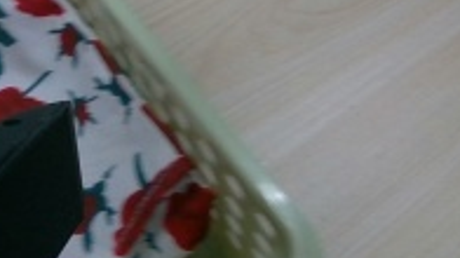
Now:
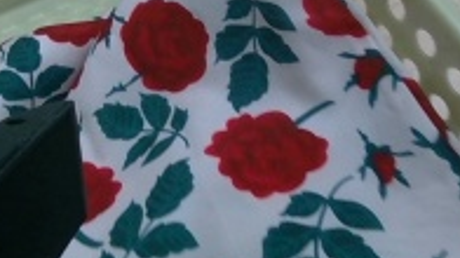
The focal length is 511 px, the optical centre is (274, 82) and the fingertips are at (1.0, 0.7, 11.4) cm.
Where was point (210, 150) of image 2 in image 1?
out of view
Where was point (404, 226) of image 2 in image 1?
[91, 153]
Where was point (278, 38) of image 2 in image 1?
out of view
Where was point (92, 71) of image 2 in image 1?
out of view
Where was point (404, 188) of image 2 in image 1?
[93, 125]
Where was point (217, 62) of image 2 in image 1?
out of view
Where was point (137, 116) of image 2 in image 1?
out of view
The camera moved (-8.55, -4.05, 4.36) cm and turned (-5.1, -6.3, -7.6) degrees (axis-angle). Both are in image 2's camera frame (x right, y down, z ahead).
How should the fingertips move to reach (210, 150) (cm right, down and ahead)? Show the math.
Match in image 1: out of view, so can't triangulate
Depth by eye ~ 17.0 cm
Right of the camera = (x - centre x) * depth / focal length = (210 - 274) * 17.0 / 511 = -2.1 cm
Down from the camera = (y - centre y) * depth / focal length = (150 - 82) * 17.0 / 511 = 2.3 cm
From the fingertips = (right, down, depth) - fingertips = (-2.1, 2.3, 17.0) - (1.0, 0.7, 11.4) = (-3.1, 1.6, 5.6) cm
Between the fingers? no
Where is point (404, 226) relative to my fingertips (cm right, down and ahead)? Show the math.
Match in image 1: (91, 153)
Lens distortion: small
With the camera's turn undone = (91, 153) rotated by (5.1, 6.3, 7.6) degrees = (149, 85)
Disparity in x = 149 - 404 = -255 px
Pixels from centre = 149 - 274 = -125 px
Depth = (focal length * move right - pixels from centre * move ahead) / disparity = (511 * (-8.55) - (-125) * 4.36) / (-255) = (-4369.05 - (-545)) / (-255) = -3824.05 / (-255) = 15.0 cm
Right of the camera = (x - centre x) * depth / focal length = (404 - 274) * 15.0 / 511 = 3.8 cm
Down from the camera = (y - centre y) * depth / focal length = (226 - 82) * 15.0 / 511 = 4.2 cm
From the fingertips = (right, down, depth) - fingertips = (3.8, 4.2, 15.0) - (1.0, 0.7, 11.4) = (2.8, 3.5, 3.6) cm
Between the fingers? no
